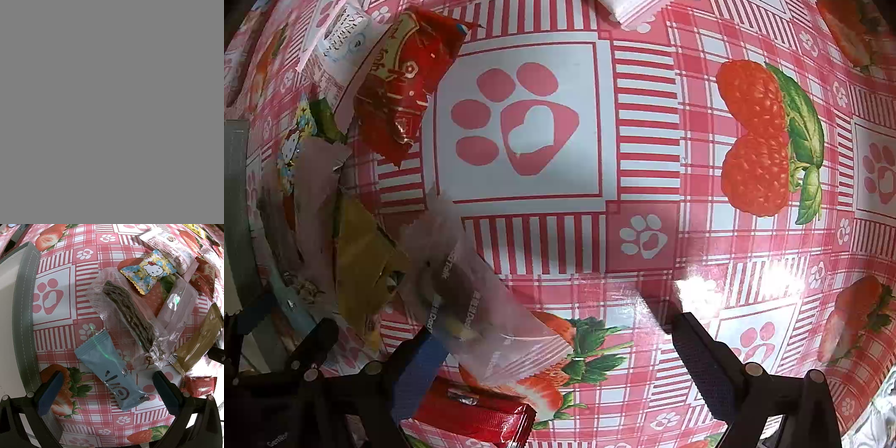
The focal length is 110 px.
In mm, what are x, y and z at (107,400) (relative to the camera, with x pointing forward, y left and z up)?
(112, 5, -78)

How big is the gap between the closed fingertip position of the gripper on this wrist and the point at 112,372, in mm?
31

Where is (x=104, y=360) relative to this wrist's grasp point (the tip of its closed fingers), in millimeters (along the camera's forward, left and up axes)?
(-30, 3, 18)

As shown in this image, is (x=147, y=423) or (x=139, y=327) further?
(x=147, y=423)

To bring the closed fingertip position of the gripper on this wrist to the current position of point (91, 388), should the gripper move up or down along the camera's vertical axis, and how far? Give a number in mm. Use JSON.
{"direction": "down", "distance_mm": 19}

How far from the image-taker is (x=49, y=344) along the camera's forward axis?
104 millimetres

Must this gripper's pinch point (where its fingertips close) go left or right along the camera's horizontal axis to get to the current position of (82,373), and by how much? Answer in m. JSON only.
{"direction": "left", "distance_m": 0.027}

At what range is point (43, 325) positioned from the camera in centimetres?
10.3

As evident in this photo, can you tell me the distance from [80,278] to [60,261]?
4.1 centimetres

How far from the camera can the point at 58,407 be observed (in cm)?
11.1

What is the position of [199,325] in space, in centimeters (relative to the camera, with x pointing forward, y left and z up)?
(10.9, -11.9, 1.6)

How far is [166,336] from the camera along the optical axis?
0.095 meters

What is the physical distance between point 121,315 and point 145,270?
0.185 feet

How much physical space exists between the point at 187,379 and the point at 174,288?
0.118 m

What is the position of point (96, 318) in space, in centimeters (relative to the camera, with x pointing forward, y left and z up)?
(10.4, 1.5, 1.8)

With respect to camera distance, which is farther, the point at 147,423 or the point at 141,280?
the point at 147,423

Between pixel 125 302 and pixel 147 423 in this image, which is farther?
pixel 147 423

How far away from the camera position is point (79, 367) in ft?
0.352

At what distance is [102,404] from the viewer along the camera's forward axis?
112 mm

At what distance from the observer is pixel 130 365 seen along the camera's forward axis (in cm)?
10.9

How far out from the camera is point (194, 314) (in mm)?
107

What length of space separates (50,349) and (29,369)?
0.114 ft

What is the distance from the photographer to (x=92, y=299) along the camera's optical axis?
3.97 inches

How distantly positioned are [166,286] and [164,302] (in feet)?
0.076

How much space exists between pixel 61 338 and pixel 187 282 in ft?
0.554
